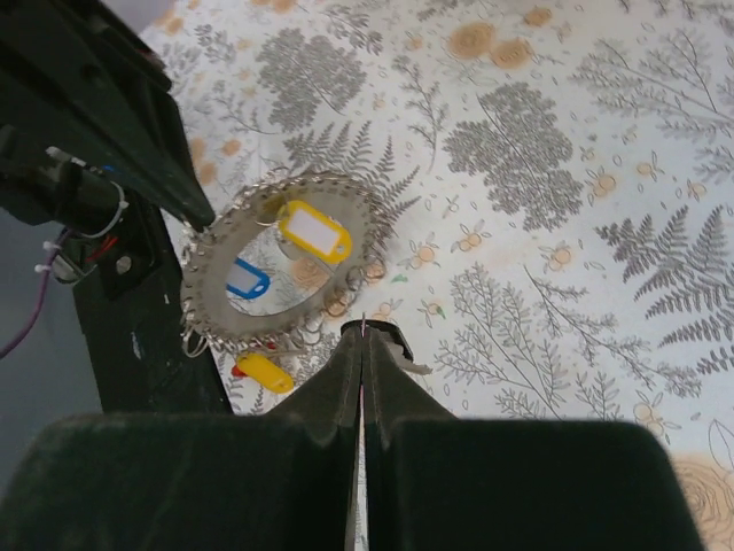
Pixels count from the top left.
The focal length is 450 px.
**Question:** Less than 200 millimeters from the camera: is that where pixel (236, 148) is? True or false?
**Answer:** false

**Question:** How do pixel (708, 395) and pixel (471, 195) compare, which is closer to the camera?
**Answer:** pixel (708, 395)

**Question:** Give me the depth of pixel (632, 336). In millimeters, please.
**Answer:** 270 millimeters

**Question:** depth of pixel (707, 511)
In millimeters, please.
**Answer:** 232 millimeters

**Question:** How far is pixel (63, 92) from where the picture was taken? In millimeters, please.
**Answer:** 193 millimeters

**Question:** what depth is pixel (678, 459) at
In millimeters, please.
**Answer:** 243 millimeters

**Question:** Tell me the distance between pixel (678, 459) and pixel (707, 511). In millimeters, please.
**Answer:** 26 millimeters

